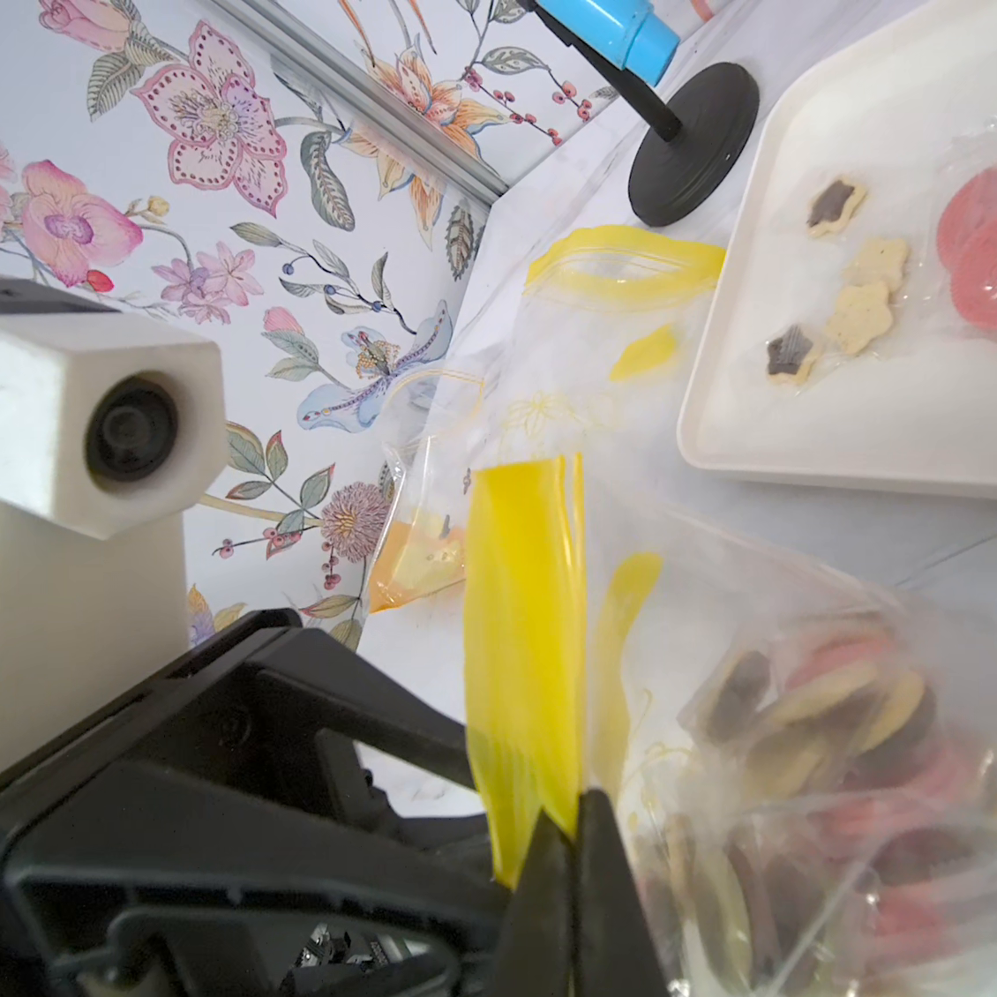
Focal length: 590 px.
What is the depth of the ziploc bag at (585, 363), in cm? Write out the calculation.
Actual size ≈ 38.1 cm
Edge pixels: (374, 568), (709, 245)
Apparent size = √((709 - 374)² + (568 - 245)²) = 465 px
Distance = focal length · actual size / apparent size = 590 · 38.1 / 465 = 48.3 cm
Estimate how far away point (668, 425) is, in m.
0.366
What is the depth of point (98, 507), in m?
0.096
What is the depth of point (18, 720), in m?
0.103
